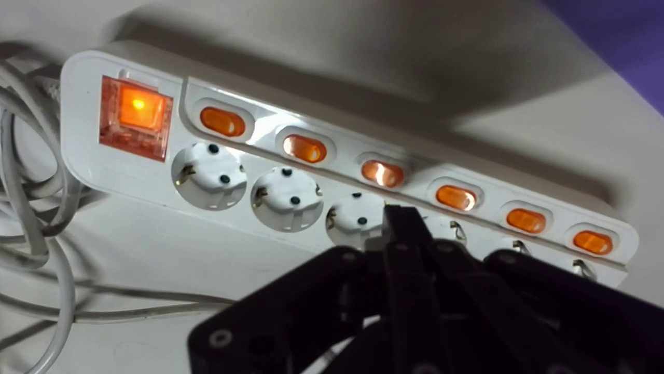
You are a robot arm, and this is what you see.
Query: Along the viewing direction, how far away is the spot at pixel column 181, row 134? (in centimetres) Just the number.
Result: 18.7
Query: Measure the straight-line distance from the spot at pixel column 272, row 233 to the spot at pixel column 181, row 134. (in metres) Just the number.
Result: 0.071
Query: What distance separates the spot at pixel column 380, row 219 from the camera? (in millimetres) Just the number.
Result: 224
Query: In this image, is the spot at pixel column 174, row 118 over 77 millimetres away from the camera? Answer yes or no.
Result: yes
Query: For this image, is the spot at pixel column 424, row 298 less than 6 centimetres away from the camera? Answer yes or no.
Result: no
